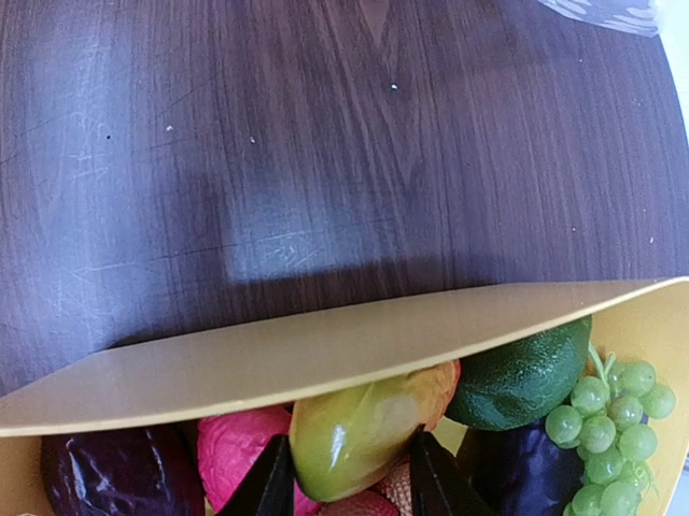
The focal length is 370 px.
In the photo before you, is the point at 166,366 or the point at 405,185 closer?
the point at 166,366

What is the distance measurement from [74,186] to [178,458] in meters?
0.13

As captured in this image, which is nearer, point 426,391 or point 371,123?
point 426,391

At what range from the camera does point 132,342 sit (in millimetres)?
150

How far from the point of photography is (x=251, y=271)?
0.545 feet

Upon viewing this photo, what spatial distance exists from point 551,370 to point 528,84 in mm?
190

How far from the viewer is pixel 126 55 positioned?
0.464 feet

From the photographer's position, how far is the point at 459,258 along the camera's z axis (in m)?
0.20

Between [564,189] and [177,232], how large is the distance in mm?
245

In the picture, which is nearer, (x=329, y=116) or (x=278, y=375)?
(x=278, y=375)

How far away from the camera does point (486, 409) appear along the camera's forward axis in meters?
0.15

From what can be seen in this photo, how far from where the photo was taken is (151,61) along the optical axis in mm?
146

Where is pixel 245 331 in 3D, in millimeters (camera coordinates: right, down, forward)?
(-42, 30, 140)

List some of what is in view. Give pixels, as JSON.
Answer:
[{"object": "tub", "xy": [269, 360]}]

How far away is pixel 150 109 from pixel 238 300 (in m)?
0.10

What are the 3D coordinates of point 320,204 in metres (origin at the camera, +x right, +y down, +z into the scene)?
(-0.014, -0.025, 0.175)

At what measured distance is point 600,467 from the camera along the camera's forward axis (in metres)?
0.12

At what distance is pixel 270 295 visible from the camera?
0.17 m
